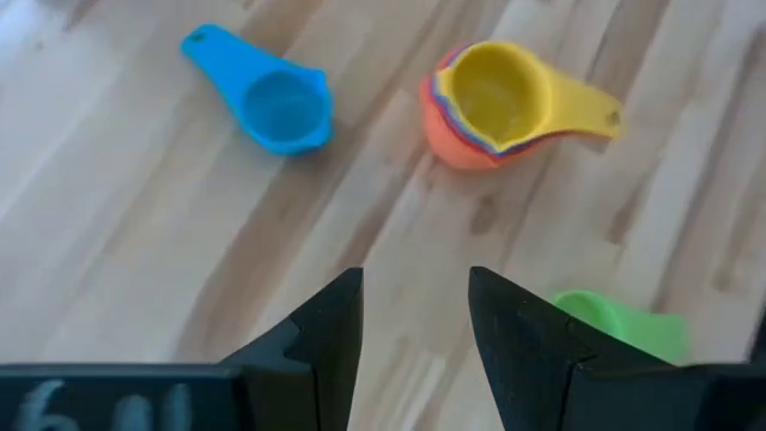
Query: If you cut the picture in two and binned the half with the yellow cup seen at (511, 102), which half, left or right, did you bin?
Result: right
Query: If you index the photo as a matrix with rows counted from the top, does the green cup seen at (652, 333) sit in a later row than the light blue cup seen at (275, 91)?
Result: yes
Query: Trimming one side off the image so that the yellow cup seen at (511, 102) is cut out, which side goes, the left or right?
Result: right
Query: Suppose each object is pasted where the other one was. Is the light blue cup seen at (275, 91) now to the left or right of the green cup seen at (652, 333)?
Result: right
